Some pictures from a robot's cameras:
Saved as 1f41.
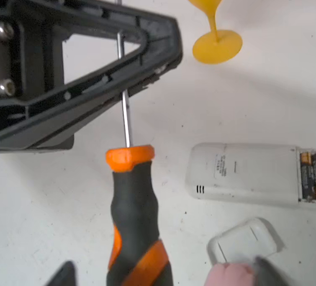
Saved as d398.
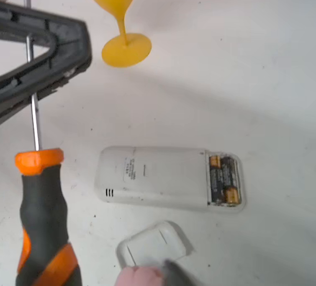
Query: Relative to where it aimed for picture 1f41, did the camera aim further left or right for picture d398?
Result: Right
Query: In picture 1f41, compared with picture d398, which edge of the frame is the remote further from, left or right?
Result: Left
